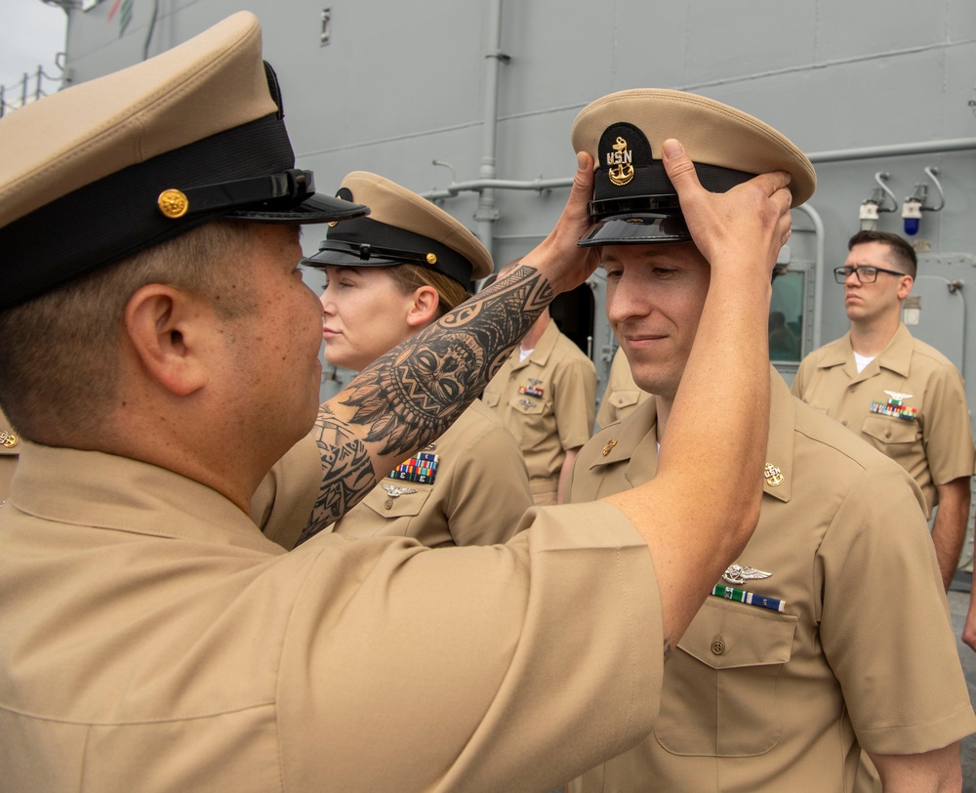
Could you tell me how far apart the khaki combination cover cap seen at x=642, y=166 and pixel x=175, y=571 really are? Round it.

2 feet

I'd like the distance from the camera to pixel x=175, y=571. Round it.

4 feet

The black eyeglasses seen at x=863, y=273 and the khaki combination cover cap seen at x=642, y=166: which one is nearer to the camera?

The khaki combination cover cap

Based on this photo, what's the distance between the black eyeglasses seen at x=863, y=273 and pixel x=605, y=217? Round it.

5 feet

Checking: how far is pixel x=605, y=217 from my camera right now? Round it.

5 feet

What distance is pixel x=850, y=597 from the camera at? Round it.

4 feet

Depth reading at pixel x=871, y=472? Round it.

5 feet

